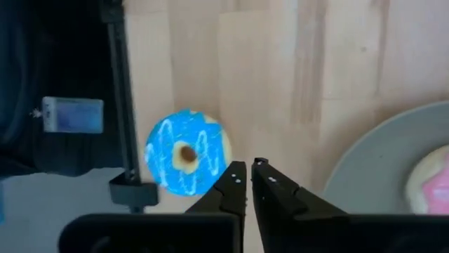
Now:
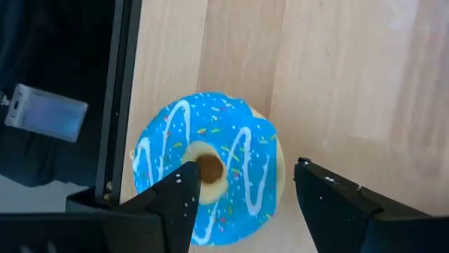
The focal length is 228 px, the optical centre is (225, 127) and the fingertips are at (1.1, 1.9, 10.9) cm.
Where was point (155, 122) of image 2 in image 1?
[153, 134]
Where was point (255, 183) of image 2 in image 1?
[213, 159]
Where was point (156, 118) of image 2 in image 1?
[153, 131]
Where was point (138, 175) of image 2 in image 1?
[149, 164]
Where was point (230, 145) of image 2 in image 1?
[196, 141]
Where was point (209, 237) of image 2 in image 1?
[195, 191]
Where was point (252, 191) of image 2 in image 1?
[212, 163]
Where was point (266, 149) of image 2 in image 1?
[215, 140]
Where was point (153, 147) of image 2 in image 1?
[155, 148]
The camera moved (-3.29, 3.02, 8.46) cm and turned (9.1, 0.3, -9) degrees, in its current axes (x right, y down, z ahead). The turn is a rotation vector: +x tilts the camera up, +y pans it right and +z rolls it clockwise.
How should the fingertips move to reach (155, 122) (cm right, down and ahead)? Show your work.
Same point in image 1: (153, 134)
Lens distortion: small
With the camera's turn undone = (153, 134) rotated by (-9.1, -0.3, 9) degrees = (148, 159)
Disparity in y = 159 - 122 = 37 px
Pixels from centre = 159 - 127 = 32 px
Depth = (focal length * move down - pixels from centre * move ahead) / disparity = (228 * 3.02 - 32 * 8.46) / 37 = (688.56 - 270.72) / 37 = 417.84 / 37 = 11.3 cm
Right of the camera = (x - centre x) * depth / focal length = (155 - 225) * 11.3 / 228 = -3.5 cm
Down from the camera = (y - centre y) * depth / focal length = (122 - 127) * 11.3 / 228 = -0.2 cm
Offset = (right, down, depth) - fingertips = (-3.5, -0.2, 11.3) - (1.1, 1.9, 10.9) = (-4.6, -2.1, 0.4) cm
Would the fingertips close on that exact spot? no
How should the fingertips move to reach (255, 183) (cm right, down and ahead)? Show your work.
Same point in image 1: (213, 159)
Lens distortion: small
With the camera's turn undone = (213, 159) rotated by (-9.1, -0.3, 9) degrees = (203, 194)
Disparity in x = 203 - 255 = -52 px
Pixels from centre = 203 - 225 = -22 px
Depth = (focal length * move right - pixels from centre * move ahead) / disparity = (228 * (-3.29) - (-22) * 8.46) / (-52) = (-750.12 - (-186.12)) / (-52) = -564 / (-52) = 10.8 cm
Right of the camera = (x - centre x) * depth / focal length = (255 - 225) * 10.8 / 228 = 1.4 cm
Down from the camera = (y - centre y) * depth / focal length = (183 - 127) * 10.8 / 228 = 2.7 cm
Offset = (right, down, depth) - fingertips = (1.4, 2.7, 10.8) - (1.1, 1.9, 10.9) = (0.3, 0.8, -0.1) cm
Would the fingertips close on that exact spot? yes
